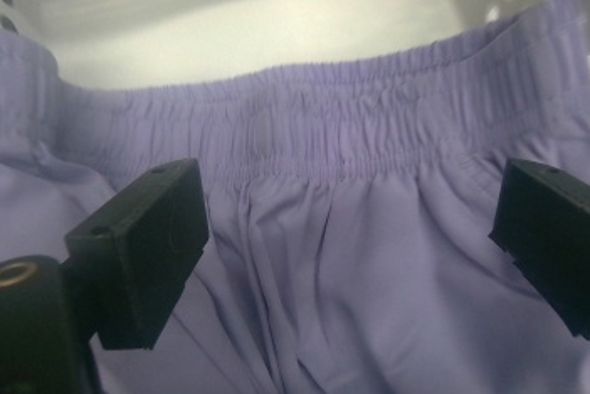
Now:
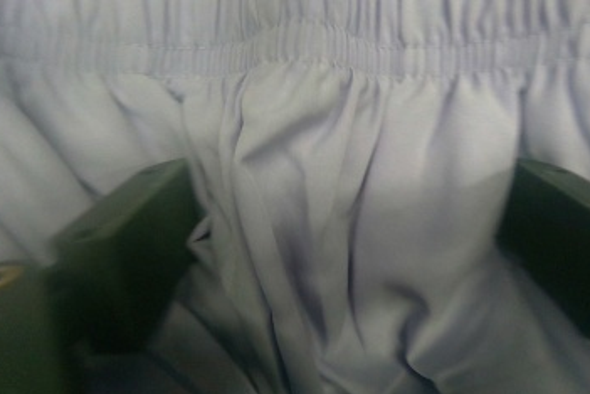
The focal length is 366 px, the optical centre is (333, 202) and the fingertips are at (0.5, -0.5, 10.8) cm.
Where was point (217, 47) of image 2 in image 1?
[230, 167]
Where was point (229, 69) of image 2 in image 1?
[238, 179]
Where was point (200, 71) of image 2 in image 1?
[219, 179]
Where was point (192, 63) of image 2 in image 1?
[214, 174]
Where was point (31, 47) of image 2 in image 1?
[123, 169]
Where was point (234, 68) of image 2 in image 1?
[242, 178]
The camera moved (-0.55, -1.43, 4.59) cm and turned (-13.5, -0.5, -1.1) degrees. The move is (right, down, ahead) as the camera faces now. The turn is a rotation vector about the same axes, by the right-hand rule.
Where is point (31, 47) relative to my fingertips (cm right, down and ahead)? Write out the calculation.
Same point in image 1: (123, 169)
Lens distortion: small
Corrected for the turn = (123, 169) rotated by (13.5, 0.5, 1.1) degrees = (118, 75)
Shift in x = 118 - 31 = 87 px
Pixels from centre = 118 - 333 = -215 px
Depth = (focal length · move right - pixels from centre · move ahead) / shift = (366 · (-0.55) - (-215) · 4.59) / 87 = (-201.3 - (-986.85)) / 87 = 785.55 / 87 = 9.0 cm
Right of the camera = (x - centre x) · depth / focal length = (31 - 333) · 9.0 / 366 = -7.4 cm
Down from the camera = (y - centre y) · depth / focal length = (47 - 202) · 9.0 / 366 = -3.8 cm
From the fingertips = (right, down, depth) - fingertips = (-7.4, -3.8, 9.0) - (0.5, -0.5, 10.8) = (-7.9, -3.3, -1.8) cm
Between the fingers? no
